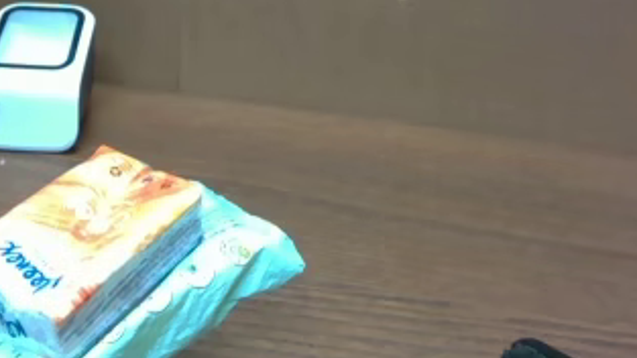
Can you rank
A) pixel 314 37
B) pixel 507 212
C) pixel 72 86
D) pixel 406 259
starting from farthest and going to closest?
pixel 314 37, pixel 507 212, pixel 72 86, pixel 406 259

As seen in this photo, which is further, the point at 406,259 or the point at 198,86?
the point at 198,86

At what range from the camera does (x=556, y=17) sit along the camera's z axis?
590 millimetres

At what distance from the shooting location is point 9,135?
488 mm

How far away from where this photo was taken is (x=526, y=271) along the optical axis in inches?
18.06

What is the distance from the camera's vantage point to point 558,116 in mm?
633

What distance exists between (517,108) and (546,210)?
0.433ft

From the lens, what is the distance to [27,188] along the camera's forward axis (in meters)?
0.457

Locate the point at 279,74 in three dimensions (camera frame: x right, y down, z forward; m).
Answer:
(-0.038, -0.100, 0.631)

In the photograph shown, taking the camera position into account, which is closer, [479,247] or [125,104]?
[479,247]

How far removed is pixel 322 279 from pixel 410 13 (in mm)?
282

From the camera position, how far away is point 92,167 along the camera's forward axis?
233 mm

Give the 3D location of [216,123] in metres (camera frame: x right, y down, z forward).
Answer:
(-0.092, -0.050, 0.591)

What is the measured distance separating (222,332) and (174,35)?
349 millimetres

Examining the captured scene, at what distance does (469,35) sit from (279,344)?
13.93 inches

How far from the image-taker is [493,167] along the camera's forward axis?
0.582 metres

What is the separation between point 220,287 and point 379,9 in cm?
41.9

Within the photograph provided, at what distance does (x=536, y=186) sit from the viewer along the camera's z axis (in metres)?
0.563

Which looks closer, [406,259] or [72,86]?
[406,259]

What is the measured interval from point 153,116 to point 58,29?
117 millimetres

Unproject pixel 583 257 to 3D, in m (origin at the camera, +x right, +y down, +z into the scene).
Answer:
(0.170, 0.050, 0.483)

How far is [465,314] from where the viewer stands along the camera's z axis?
412mm

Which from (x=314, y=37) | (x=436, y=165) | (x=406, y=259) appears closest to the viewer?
(x=406, y=259)
